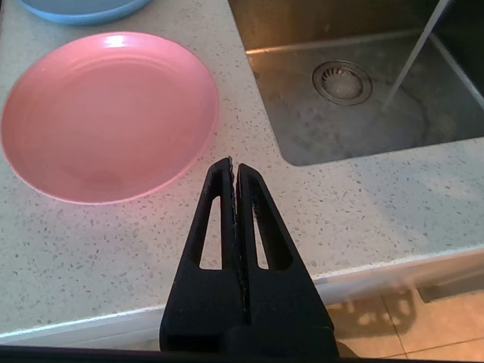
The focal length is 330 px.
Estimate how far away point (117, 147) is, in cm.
32.6
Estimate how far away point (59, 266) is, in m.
0.271
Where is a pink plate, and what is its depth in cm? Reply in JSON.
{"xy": [108, 116], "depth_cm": 34.5}
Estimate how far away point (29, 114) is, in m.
0.335
